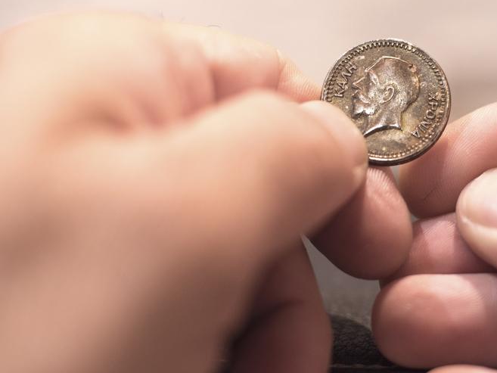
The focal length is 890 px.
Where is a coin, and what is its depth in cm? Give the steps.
Location: (390, 97)
Opposite edges: (351, 49), (431, 146)
Size in pixels = sqrt((431 - 351)**2 + (146 - 49)**2) = 126 px
Physical size ~ 2.1 cm
Depth = focal length * physical size / size in pixels = 890 * 2.1 / 126 = 14.8 cm
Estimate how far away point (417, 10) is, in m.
0.194
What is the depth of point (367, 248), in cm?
13.4
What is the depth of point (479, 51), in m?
0.192
